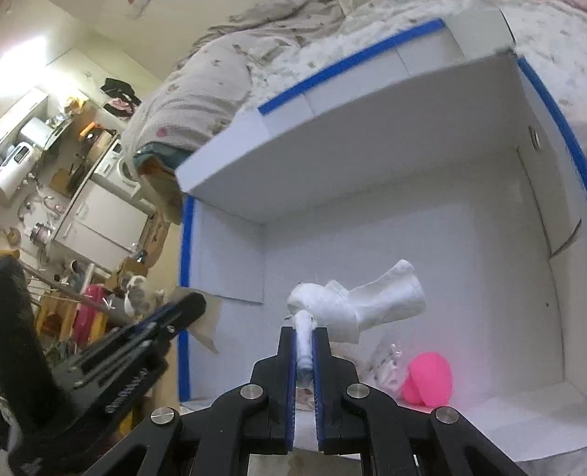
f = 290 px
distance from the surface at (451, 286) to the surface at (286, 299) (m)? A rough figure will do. 0.19 m
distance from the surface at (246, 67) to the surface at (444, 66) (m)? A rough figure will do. 0.94 m
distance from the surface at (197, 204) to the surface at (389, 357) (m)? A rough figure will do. 0.25 m
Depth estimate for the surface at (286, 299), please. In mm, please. 329 mm
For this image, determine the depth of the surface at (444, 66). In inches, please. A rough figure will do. 6 in
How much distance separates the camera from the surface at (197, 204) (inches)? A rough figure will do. 12 in
